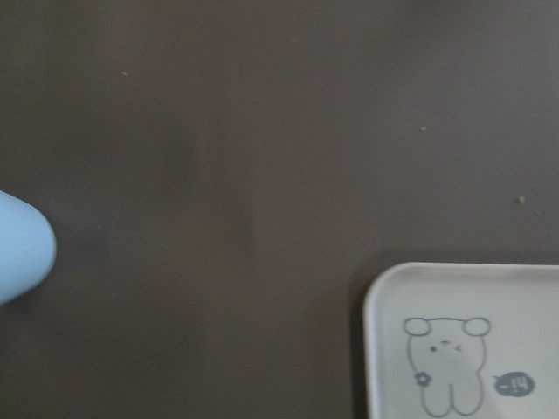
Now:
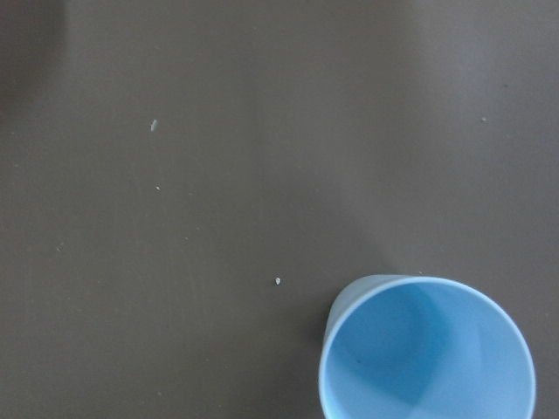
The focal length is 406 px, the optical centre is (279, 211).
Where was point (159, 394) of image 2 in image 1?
out of view
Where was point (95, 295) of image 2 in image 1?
out of view
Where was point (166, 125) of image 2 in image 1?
out of view
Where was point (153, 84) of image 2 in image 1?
out of view
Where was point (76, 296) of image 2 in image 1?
out of view
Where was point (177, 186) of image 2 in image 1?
out of view
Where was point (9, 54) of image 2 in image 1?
out of view
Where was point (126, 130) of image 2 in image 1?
out of view
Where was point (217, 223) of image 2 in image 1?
out of view
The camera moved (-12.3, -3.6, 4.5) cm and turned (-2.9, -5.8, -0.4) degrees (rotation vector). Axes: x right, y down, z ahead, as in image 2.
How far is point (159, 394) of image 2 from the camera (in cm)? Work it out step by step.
Match in image 1: out of view, so can't triangulate
Estimated depth ≈ 23.2 cm
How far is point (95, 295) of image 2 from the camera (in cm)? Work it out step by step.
Match in image 1: out of view, so can't triangulate
Estimated depth ≈ 23.6 cm
